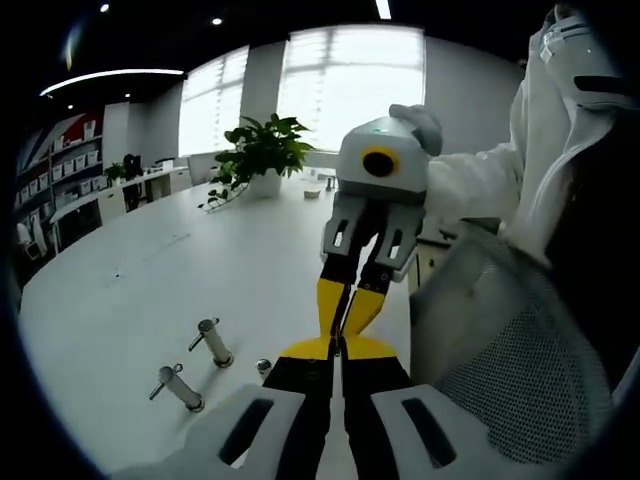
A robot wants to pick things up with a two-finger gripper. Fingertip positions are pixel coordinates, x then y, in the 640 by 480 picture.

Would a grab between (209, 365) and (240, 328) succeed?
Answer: No

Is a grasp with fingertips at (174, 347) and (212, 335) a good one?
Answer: No

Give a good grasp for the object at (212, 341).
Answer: [[189, 356], [229, 341]]

